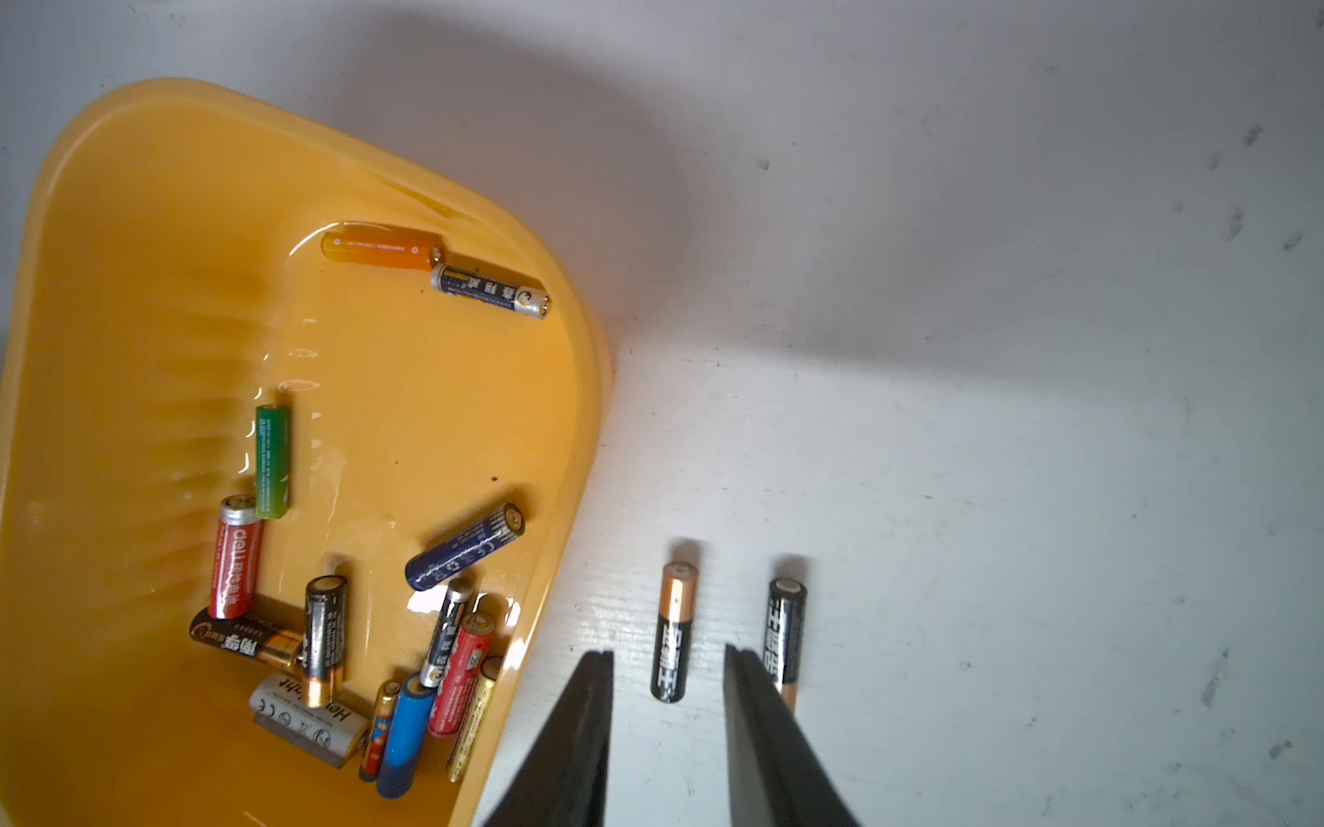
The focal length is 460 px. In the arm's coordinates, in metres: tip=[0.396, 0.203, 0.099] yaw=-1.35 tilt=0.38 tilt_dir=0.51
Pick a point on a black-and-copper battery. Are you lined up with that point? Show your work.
Black-and-copper battery: at (678, 573)
Where the gripper would land: (688, 527)
Offset right in the picture ~ -0.003 m
Offset up in the picture ~ -0.013 m
Picture right, in the arm's axes = (cos(yaw), sin(yaw)) = (cos(-1.35), sin(-1.35)) = (0.219, -0.976)
Picture up, in the arm's axes = (-sin(yaw), cos(yaw)) = (0.976, 0.219)
Move = offset right * picture right + offset up * picture up = -0.003 * (0.219, -0.976) + (-0.013) * (0.976, 0.219) = (-0.013, 0.000) m
Goal = tip + move = (0.396, 0.203) + (-0.013, 0.000) = (0.383, 0.203) m
Length of the move = sqrt((-0.013)**2 + 0.000**2) = 0.013 m
Lined up (within 0.02 m)? 0.013 < 0.02, so yes
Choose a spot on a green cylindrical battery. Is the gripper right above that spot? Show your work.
Green cylindrical battery: at (273, 415)
Where the gripper would land: (688, 527)
Offset right in the picture ~ -0.164 m
Offset up in the picture ~ 0.040 m
Picture right, in the arm's axes = (cos(yaw), sin(yaw)) = (cos(-1.35), sin(-1.35)) = (0.219, -0.976)
Picture up, in the arm's axes = (-sin(yaw), cos(yaw)) = (0.976, 0.219)
Move = offset right * picture right + offset up * picture up = -0.164 * (0.219, -0.976) + 0.040 * (0.976, 0.219) = (0.003, 0.169) m
Goal = tip + move = (0.396, 0.203) + (0.003, 0.169) = (0.399, 0.372) m
Length of the move = sqrt(0.003**2 + 0.169**2) = 0.169 m
Lined up (within 0.02 m)? 0.169 >= 0.02, so no
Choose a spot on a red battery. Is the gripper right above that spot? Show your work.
Red battery: at (476, 630)
Where the gripper would land: (688, 527)
Offset right in the picture ~ -0.083 m
Offset up in the picture ~ -0.039 m
Picture right, in the arm's axes = (cos(yaw), sin(yaw)) = (cos(-1.35), sin(-1.35)) = (0.219, -0.976)
Picture up, in the arm's axes = (-sin(yaw), cos(yaw)) = (0.976, 0.219)
Move = offset right * picture right + offset up * picture up = -0.083 * (0.219, -0.976) + (-0.039) * (0.976, 0.219) = (-0.056, 0.072) m
Goal = tip + move = (0.396, 0.203) + (-0.056, 0.072) = (0.340, 0.275) m
Length of the move = sqrt((-0.056)**2 + 0.072**2) = 0.091 m
Lined up (within 0.02 m)? 0.091 >= 0.02, so no
